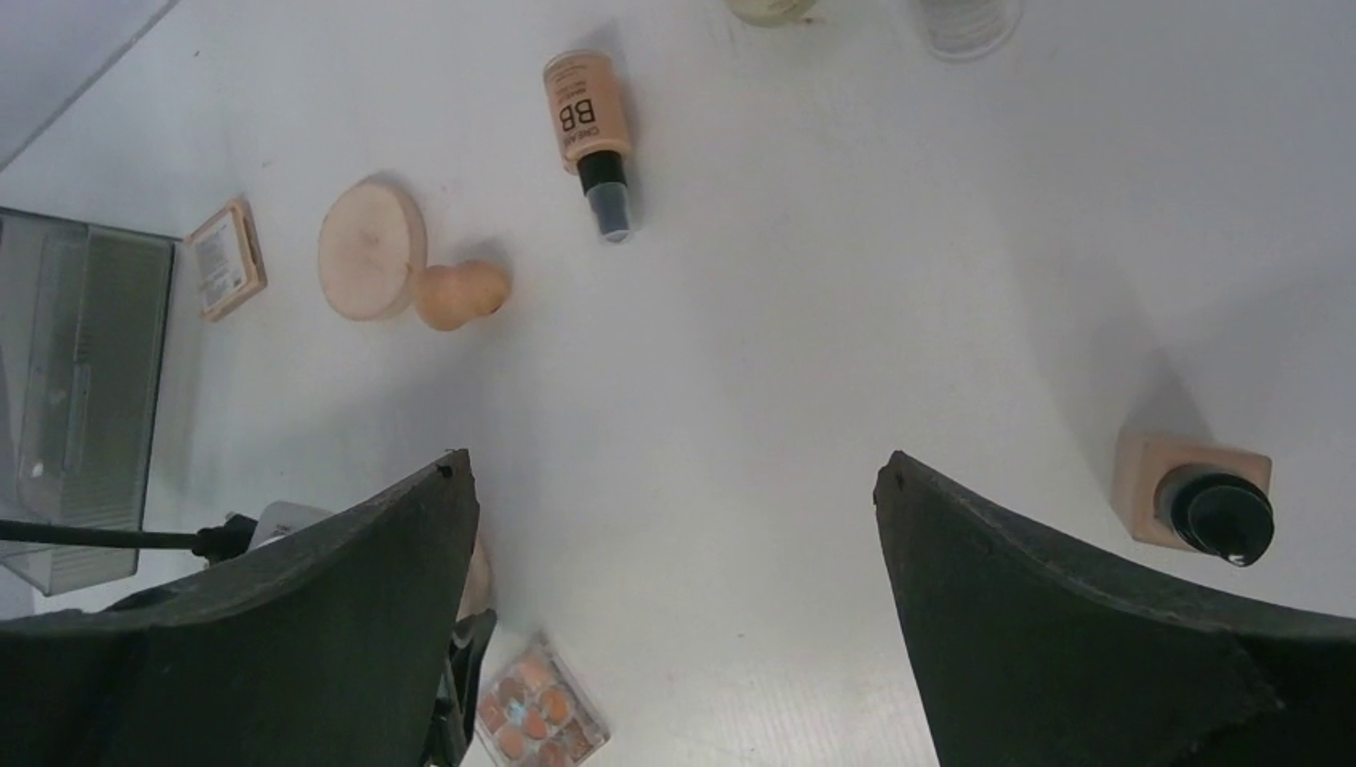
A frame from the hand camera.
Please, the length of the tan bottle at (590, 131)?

It measures roughly 97 mm.

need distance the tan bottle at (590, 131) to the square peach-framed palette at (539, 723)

Roughly 319 mm in a straight line.

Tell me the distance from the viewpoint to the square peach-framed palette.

384 mm.

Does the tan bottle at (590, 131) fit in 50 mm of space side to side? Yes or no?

Yes

